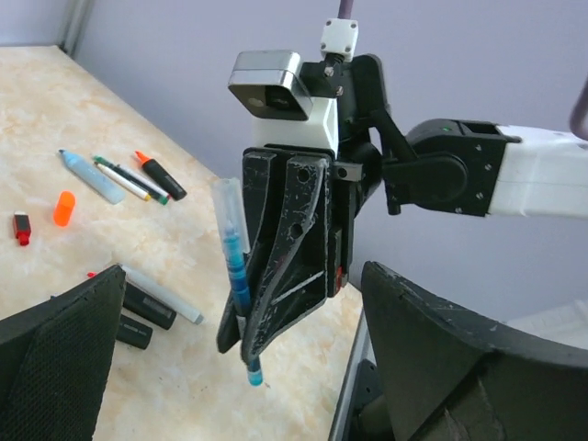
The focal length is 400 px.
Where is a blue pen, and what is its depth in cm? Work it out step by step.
Location: (80, 167)
Endpoints: (59, 150), (121, 200)
Apparent size = sqrt((121 - 59)^2 + (200 - 150)^2) = 80 px
Real size ≈ 10.5 cm
Depth = focal length * real size / apparent size = 400 * 10.5 / 80 = 52.5 cm
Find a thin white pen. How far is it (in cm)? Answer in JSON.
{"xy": [131, 187], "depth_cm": 53.7}
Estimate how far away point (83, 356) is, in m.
0.11
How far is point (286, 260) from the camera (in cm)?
23.3
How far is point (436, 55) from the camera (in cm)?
55.6
